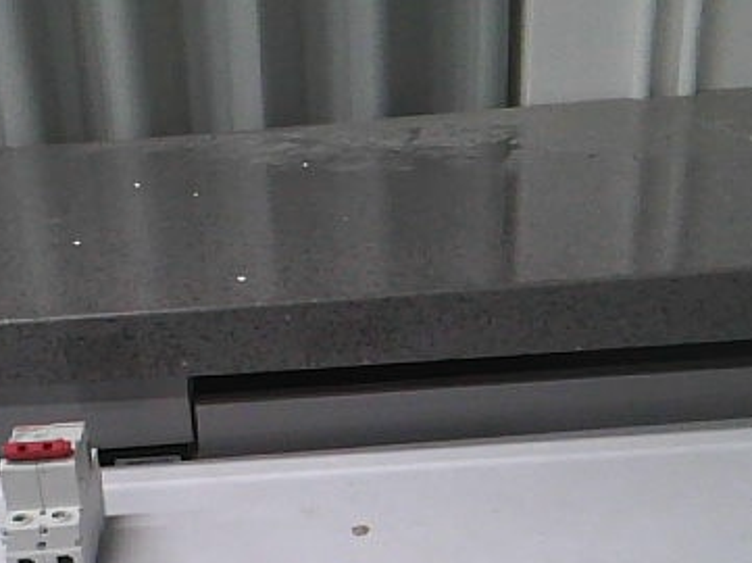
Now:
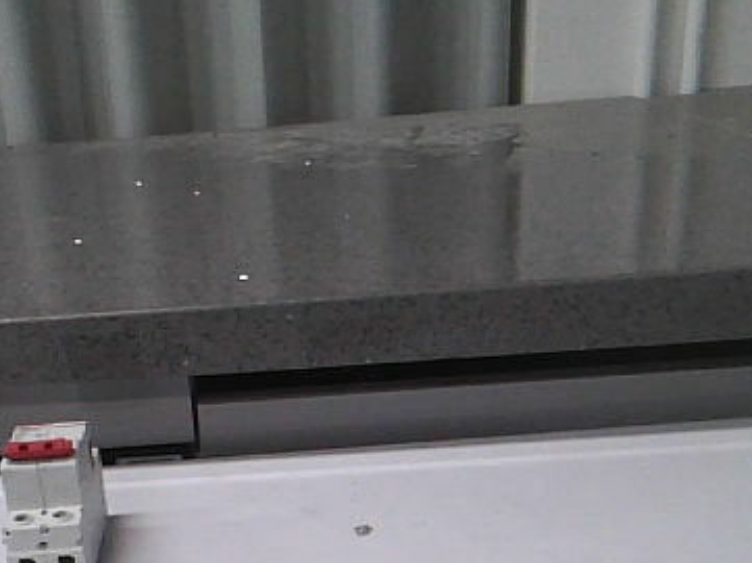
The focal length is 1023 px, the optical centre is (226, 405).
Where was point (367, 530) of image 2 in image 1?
[365, 530]
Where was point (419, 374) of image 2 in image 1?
[417, 375]
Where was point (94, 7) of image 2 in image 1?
[93, 9]
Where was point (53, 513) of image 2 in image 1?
[51, 514]
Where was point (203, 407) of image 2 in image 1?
[201, 408]
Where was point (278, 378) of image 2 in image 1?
[276, 379]
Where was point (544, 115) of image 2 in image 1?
[541, 117]
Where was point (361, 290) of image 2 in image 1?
[359, 291]
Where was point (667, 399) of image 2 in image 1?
[664, 399]
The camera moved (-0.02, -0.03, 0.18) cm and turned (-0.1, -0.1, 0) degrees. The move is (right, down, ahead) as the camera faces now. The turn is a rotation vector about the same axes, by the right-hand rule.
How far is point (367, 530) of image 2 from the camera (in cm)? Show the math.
Same point in image 1: (365, 530)
Lens distortion: small
Corrected for the turn = (365, 530) rotated by (0.1, 0.1, 0) degrees = (367, 528)
Disparity in y = 528 - 530 = -2 px, too small to triangulate
Depth by eye ≈ 51.3 cm
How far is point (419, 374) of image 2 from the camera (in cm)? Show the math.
Same point in image 1: (417, 375)
Lens distortion: small
Corrected for the turn = (417, 375) rotated by (0.1, 0.1, 0) degrees = (419, 373)
Disparity in y = 373 - 374 = -1 px, too small to triangulate
Depth by eye ≈ 59.6 cm
